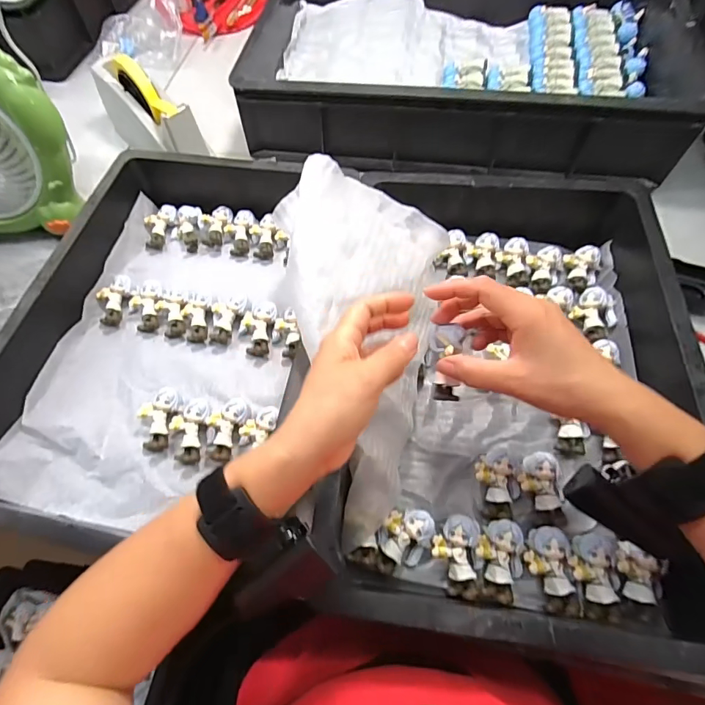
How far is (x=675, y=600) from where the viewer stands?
0.366m

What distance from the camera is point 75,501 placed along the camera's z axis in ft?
1.281

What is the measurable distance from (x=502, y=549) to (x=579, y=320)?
0.886ft

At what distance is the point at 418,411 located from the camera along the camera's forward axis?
1.471 ft

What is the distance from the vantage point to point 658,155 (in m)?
0.527

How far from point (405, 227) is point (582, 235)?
0.226 meters

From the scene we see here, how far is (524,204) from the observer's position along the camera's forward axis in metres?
0.543

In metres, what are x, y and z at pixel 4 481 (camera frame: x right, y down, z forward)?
(-0.330, 0.121, 0.379)

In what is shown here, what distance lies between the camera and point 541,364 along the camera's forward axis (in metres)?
0.289

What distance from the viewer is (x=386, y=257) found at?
420 millimetres

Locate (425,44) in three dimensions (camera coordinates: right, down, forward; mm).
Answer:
(114, -492, 691)

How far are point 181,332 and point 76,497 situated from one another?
0.641 ft

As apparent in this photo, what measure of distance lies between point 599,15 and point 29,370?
924mm

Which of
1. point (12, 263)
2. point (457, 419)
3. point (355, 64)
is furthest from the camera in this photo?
point (355, 64)

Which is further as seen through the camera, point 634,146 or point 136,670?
point 634,146

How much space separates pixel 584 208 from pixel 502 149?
135mm

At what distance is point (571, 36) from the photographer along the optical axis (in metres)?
0.667

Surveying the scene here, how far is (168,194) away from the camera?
21.37 inches

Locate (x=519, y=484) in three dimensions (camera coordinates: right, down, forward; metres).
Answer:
(0.150, 0.120, 0.400)

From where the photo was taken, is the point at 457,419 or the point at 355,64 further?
the point at 355,64

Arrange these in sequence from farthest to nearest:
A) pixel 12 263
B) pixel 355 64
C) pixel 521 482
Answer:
pixel 355 64
pixel 12 263
pixel 521 482

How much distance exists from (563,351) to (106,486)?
1.364ft
